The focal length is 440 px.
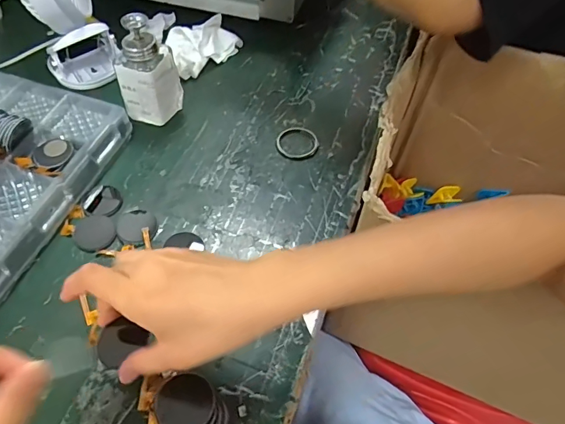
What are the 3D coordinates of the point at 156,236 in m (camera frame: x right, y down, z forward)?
(-0.126, 0.025, 0.430)

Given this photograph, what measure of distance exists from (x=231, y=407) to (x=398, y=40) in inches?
20.81

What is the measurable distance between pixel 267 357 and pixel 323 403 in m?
0.245

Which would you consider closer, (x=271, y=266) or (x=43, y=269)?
(x=271, y=266)

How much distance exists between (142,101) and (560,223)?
0.416 metres

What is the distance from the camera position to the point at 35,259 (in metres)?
0.407

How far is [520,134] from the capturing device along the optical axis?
1.959 feet

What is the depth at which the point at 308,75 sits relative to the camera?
0.591 m

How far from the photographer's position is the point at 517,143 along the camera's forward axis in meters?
0.610

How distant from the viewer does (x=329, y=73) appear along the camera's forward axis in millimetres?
594

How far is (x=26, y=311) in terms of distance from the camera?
1.236 feet

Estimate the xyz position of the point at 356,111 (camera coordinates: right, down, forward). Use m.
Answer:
(0.088, -0.122, 0.549)

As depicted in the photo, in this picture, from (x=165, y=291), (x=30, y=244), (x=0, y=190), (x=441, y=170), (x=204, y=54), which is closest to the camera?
(x=165, y=291)

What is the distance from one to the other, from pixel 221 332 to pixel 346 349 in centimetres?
39.9

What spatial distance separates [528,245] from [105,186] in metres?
0.390

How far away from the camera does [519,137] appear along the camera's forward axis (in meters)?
0.603

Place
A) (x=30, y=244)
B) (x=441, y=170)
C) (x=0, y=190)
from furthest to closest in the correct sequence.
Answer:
1. (x=441, y=170)
2. (x=0, y=190)
3. (x=30, y=244)

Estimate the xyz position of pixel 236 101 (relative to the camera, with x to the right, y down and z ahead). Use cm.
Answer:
(-6.0, -14.1, 56.0)

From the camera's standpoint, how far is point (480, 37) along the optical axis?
17.32 inches

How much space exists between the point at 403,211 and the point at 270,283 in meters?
0.466

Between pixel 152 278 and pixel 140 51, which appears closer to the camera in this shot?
pixel 152 278

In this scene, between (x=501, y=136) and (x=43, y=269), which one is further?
(x=501, y=136)

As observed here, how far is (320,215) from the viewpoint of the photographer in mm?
457
